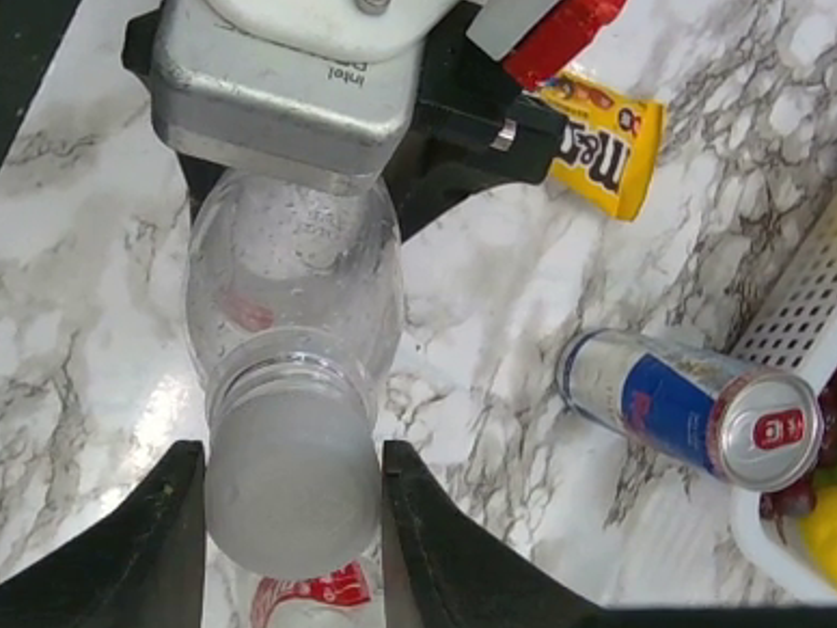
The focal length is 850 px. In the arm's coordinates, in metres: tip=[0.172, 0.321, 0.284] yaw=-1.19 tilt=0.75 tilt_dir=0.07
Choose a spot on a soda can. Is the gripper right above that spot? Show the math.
Soda can: at (736, 419)
Where the gripper would land: (292, 456)
Error right in the picture ≈ 0.218 m
Error up in the picture ≈ -0.042 m (as if seen from straight overhead; perspective puts the point's pixel above the landing spot)
Picture right, in the arm's axes = (cos(yaw), sin(yaw)) = (cos(-1.19), sin(-1.19)) = (0.372, -0.928)
Picture up, in the arm's axes = (-sin(yaw), cos(yaw)) = (0.928, 0.372)
Move = error right · picture right + error up · picture up = 0.218 · (0.372, -0.928) + (-0.042) · (0.928, 0.372) = (0.042, -0.218) m
Target = tip + move = (0.172, 0.321) + (0.042, -0.218) = (0.214, 0.103) m
Distance to move = √(0.042² + (-0.218)²) = 0.222 m
Lined up (within 0.02 m)? 0.222 ≥ 0.02, so no
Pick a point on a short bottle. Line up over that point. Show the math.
Short bottle: at (294, 281)
Where the gripper would land: (292, 456)
Error right in the picture ≈ 0.006 m
Error up in the picture ≈ 0.030 m
Picture right, in the arm's axes = (cos(yaw), sin(yaw)) = (cos(-1.19), sin(-1.19)) = (0.372, -0.928)
Picture up, in the arm's axes = (-sin(yaw), cos(yaw)) = (0.928, 0.372)
Move = error right · picture right + error up · picture up = 0.006 · (0.372, -0.928) + 0.030 · (0.928, 0.372) = (0.030, 0.006) m
Target = tip + move = (0.172, 0.321) + (0.030, 0.006) = (0.202, 0.327) m
Distance to move = √(0.030² + 0.006²) = 0.031 m
Lined up before the move (within 0.02 m)? 0.031 ≥ 0.02, so no
